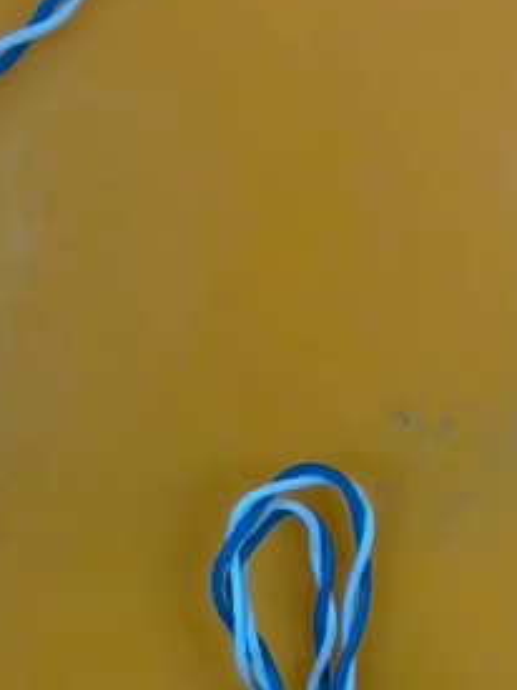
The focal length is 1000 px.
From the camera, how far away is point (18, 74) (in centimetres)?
10.2

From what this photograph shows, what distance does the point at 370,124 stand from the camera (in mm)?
101

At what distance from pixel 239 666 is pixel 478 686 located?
27 mm

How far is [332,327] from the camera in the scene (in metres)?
0.103

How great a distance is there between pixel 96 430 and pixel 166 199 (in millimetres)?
25

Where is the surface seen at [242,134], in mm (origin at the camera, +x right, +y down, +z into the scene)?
(-1, -20, 102)

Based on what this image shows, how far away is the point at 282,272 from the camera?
4.03 inches

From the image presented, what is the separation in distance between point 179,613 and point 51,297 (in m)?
0.036

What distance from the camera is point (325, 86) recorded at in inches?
3.97

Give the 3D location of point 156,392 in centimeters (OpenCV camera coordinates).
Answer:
(-1.0, 0.5, 10.4)

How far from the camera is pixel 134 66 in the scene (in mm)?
102

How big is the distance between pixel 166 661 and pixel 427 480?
0.114 feet

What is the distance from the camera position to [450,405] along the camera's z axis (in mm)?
103

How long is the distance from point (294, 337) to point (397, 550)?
0.083 ft

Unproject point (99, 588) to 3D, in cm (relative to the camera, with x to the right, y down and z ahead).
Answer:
(-1.7, 2.6, 10.6)

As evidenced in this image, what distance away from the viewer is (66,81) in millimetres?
102

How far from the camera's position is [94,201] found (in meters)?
0.103

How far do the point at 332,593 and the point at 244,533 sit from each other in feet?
0.039
